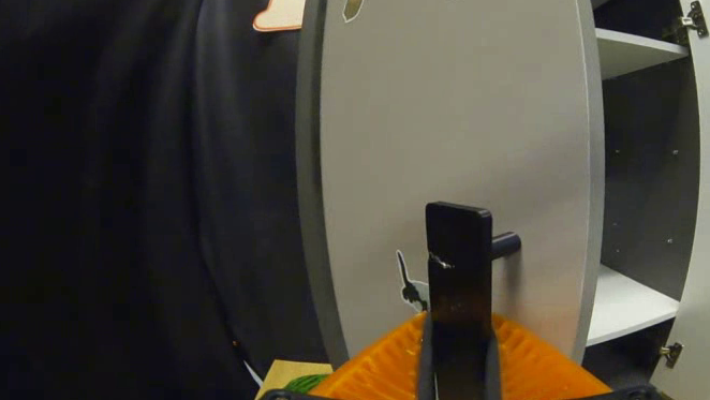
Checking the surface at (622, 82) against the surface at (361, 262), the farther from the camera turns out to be the surface at (622, 82).
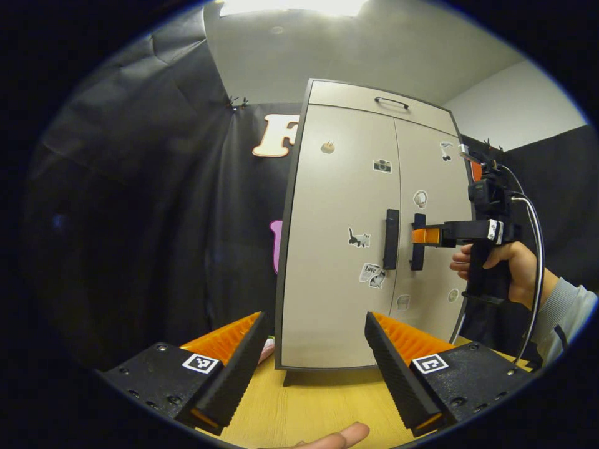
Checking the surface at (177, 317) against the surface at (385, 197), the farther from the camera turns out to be the surface at (177, 317).
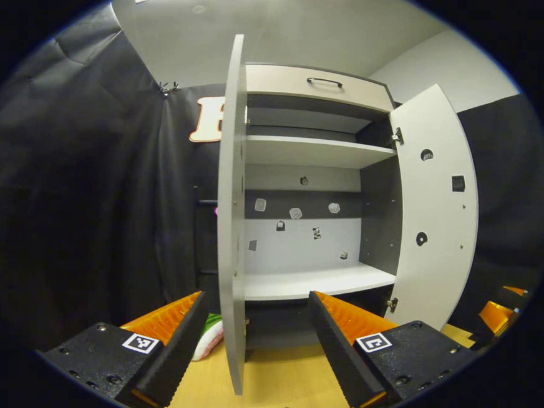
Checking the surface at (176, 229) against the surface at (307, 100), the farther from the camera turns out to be the surface at (176, 229).
